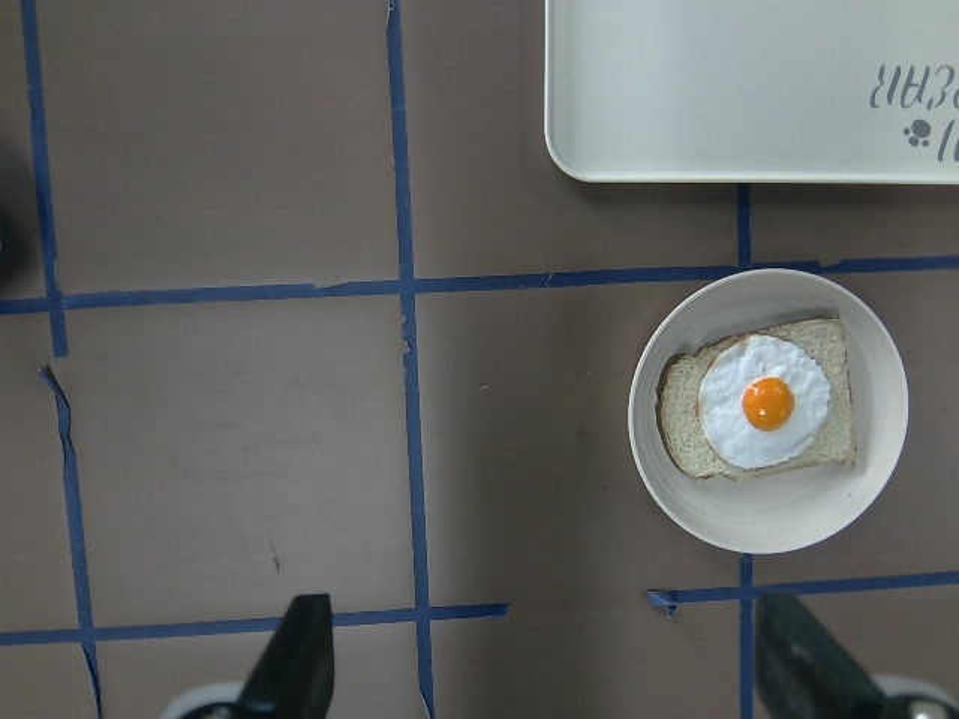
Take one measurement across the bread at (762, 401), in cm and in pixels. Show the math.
Real size ≈ 13.7 cm
Edge pixels: (656, 417), (849, 388)
Size in pixels = √((849 - 656)² + (417 - 388)²) = 195 px
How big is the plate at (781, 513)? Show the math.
Real size ≈ 19.7 cm
Edge pixels: (642, 474), (895, 347)
Size in pixels = √((895 - 642)² + (474 - 347)²) = 283 px
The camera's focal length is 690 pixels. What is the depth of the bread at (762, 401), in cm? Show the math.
Depth = focal length × real size / size in pixels = 690 × 13.7 / 195 = 48.5 cm
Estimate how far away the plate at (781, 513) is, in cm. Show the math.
Depth = focal length × real size / size in pixels = 690 × 19.7 / 283 = 48.0 cm
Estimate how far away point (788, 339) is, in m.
0.48
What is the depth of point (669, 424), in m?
0.49
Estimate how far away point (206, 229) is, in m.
0.48
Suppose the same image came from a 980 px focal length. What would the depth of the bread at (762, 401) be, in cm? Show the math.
Depth = focal length × real size / size in pixels = 980 × 13.7 / 195 = 68.9 cm
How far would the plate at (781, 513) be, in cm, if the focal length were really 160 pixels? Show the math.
Depth = focal length × real size / size in pixels = 160 × 19.7 / 283 = 11.1 cm
